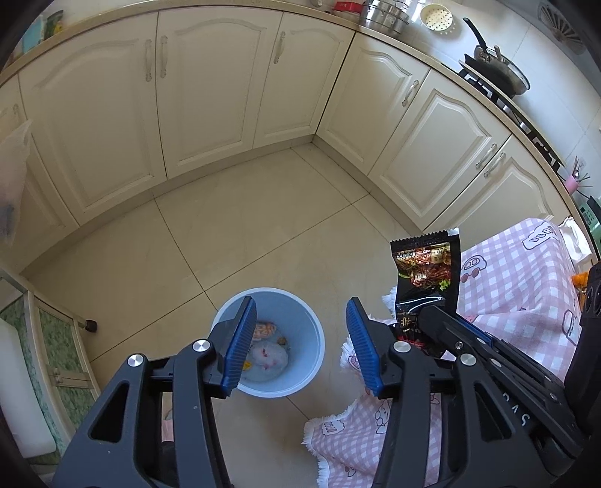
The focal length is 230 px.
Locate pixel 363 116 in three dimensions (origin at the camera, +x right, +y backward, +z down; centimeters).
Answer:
(30.6, -97.6, -61.9)

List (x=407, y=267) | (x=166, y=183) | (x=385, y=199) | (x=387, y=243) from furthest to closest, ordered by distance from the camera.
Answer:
(x=385, y=199) → (x=387, y=243) → (x=166, y=183) → (x=407, y=267)

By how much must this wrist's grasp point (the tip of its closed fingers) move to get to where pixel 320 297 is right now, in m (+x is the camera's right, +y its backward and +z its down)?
(0.072, -0.687, 0.155)

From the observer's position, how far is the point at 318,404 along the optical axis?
0.612m

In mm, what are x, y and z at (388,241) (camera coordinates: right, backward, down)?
(424, -1058, -14)

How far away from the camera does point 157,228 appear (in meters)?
0.776

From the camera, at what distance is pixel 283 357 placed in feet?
2.009

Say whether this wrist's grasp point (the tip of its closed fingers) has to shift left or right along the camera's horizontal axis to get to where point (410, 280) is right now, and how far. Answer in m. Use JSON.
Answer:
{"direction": "right", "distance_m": 0.072}

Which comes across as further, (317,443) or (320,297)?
(320,297)

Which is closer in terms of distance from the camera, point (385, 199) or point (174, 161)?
point (174, 161)

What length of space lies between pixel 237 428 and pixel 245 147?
1.108 meters

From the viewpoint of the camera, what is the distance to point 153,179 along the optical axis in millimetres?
753

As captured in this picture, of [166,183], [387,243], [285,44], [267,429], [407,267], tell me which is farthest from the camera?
[387,243]

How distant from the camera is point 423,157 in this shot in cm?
86.4

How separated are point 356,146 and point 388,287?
2.348 ft

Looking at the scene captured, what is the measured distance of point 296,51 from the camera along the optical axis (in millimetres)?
681

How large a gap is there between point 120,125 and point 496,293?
3.149 ft

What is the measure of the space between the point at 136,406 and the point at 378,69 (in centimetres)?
117.0

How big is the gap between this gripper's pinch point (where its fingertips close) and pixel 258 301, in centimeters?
42.7

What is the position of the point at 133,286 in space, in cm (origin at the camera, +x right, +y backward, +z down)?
(-57.6, -64.1, 14.7)

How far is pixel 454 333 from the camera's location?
0.100 m

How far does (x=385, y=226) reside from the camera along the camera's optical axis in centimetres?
110.2

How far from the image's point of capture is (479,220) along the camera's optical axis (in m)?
0.774

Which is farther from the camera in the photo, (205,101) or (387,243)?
(387,243)

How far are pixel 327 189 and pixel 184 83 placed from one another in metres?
0.811

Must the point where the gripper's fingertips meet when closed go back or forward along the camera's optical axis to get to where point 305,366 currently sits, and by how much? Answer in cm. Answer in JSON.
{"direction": "forward", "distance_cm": 36.1}

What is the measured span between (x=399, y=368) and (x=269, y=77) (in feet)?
3.189
